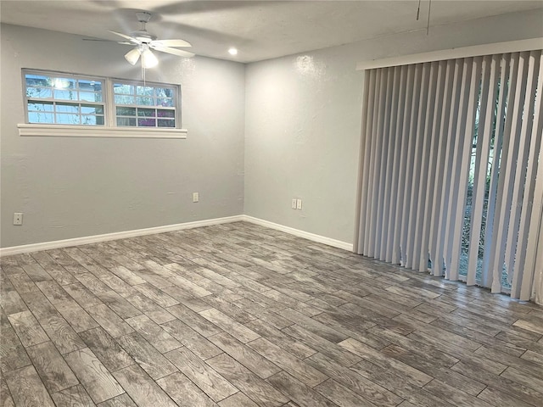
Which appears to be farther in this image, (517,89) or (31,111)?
(31,111)

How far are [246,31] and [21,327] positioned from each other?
10.4ft

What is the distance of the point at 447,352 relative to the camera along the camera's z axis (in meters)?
2.45

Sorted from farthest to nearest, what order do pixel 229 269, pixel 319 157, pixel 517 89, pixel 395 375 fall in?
pixel 319 157
pixel 229 269
pixel 517 89
pixel 395 375

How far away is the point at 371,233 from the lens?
427cm

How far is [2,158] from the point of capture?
3977 mm

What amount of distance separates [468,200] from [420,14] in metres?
1.66

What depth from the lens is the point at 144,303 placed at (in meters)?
3.06

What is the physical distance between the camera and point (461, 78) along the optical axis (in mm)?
3438

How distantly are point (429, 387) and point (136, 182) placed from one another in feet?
13.1

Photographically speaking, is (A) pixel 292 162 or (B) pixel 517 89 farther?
(A) pixel 292 162

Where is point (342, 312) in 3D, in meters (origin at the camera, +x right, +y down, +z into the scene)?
(0.54, 0.83, 2.98)

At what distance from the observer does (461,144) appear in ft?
11.4

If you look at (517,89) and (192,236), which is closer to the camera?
(517,89)

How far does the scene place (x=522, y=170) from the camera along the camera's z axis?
10.3 ft

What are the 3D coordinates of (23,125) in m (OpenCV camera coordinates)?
(-2.56, -0.80, 4.03)

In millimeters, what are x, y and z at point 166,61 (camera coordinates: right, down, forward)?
(-1323, -1794, 4922)

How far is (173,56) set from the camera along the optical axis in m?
4.96

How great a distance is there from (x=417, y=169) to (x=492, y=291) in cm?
127

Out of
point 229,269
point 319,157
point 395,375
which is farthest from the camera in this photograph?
point 319,157

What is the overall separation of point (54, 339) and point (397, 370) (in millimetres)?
2124

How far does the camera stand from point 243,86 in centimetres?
573

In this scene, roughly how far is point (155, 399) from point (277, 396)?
608 mm
